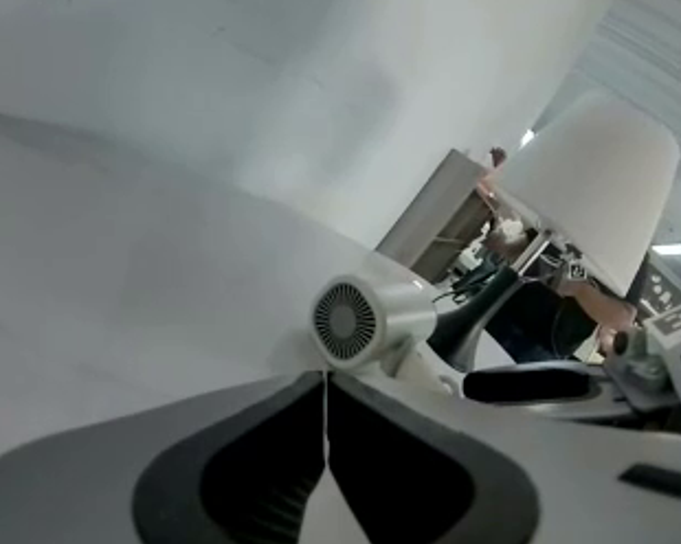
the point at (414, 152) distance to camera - 32.4 inches
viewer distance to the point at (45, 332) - 5.7 inches
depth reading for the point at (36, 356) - 5.3 inches
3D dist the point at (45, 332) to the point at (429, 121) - 33.0 inches
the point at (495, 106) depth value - 40.0 inches
